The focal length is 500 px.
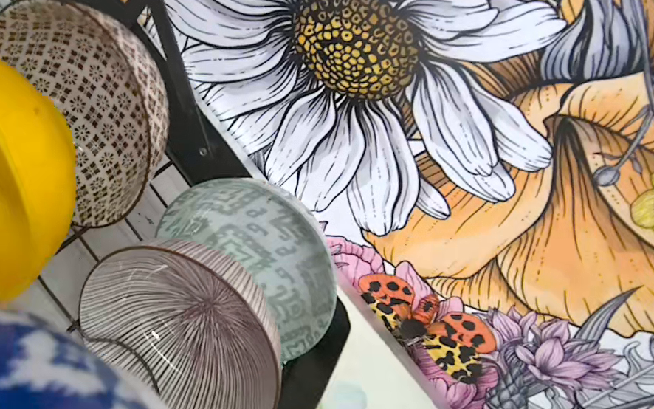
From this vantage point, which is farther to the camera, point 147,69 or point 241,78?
point 241,78

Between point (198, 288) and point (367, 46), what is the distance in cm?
23.5

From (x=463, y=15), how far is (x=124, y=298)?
0.297m

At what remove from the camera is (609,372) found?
506 mm

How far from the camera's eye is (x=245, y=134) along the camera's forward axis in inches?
19.08

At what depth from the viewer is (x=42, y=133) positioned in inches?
7.20

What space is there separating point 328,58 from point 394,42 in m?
0.053

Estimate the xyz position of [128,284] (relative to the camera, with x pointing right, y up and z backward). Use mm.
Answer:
(-110, -42, -256)

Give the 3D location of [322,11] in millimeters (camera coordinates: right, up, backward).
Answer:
(-9, 141, -410)

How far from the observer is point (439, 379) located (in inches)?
22.46

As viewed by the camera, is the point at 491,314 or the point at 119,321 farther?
the point at 491,314

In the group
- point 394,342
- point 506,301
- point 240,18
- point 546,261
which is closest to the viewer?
point 240,18

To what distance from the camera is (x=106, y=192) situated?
245mm

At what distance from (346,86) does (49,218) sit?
297 millimetres

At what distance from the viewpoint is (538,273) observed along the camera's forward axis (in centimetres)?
47.5

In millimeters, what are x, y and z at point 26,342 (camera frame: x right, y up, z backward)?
(-39, -17, -56)

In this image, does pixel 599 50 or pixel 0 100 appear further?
pixel 599 50

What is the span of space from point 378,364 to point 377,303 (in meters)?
0.075

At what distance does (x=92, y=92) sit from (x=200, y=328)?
141mm

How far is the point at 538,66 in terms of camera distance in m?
0.397

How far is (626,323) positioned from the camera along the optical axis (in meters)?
0.477

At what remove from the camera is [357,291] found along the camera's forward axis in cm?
54.1

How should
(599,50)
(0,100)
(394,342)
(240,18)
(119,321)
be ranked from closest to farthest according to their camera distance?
(0,100), (119,321), (599,50), (240,18), (394,342)
